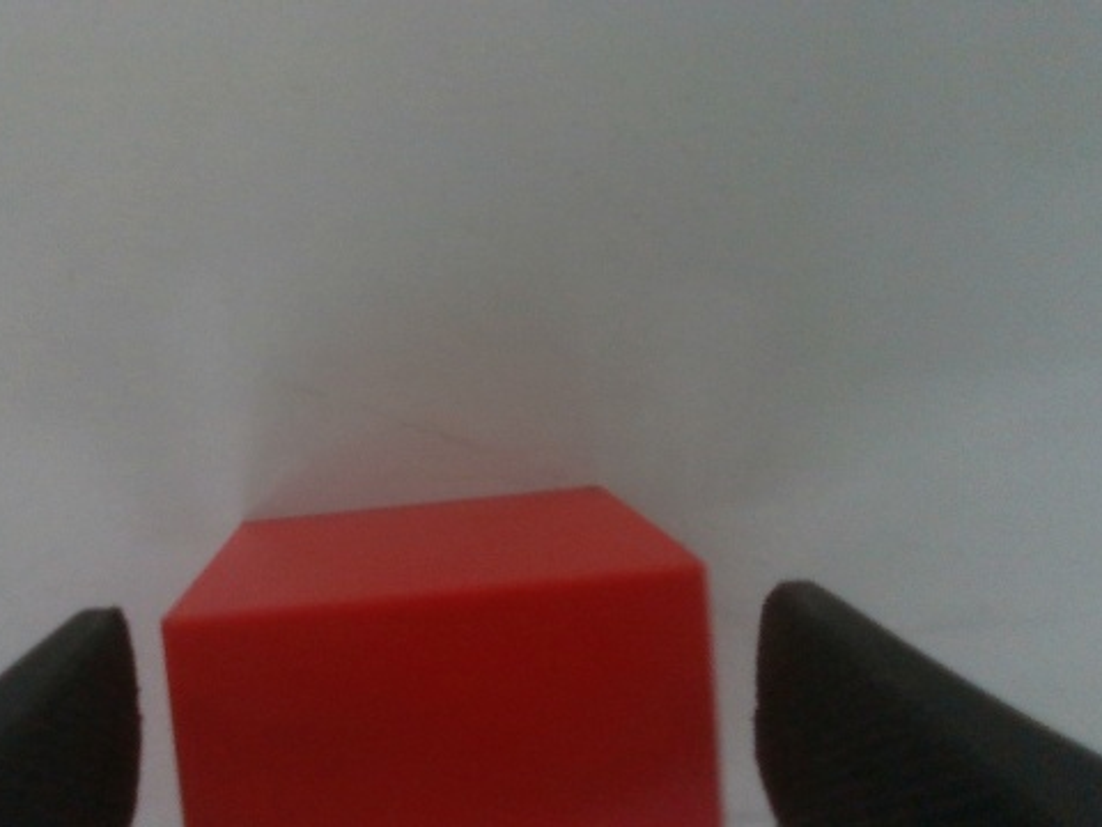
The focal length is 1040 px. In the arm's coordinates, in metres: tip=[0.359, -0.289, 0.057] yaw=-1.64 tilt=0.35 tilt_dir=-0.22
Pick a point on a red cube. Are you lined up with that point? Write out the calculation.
Red cube: pixel (435, 678)
Going straight down, the gripper lands at: (468, 668)
Gap right in the image ≈ -0.005 m
Gap up in the image ≈ 0.004 m
Image right, in the arm's axes = (cos(yaw), sin(yaw)) = (cos(-1.64), sin(-1.64)) = (-0.069, -0.998)
Image up, in the arm's axes = (-sin(yaw), cos(yaw)) = (0.998, -0.069)
Move = gap right * image right + gap up * image up = -0.005 * (-0.069, -0.998) + 0.004 * (0.998, -0.069) = (0.004, 0.005) m
Goal = tip + move = (0.359, -0.289) + (0.004, 0.005) = (0.363, -0.284) m
Length of the move = sqrt(0.004^2 + 0.005^2) = 0.006 m
Lined up (within 0.02 m)? 0.006 < 0.02, so yes
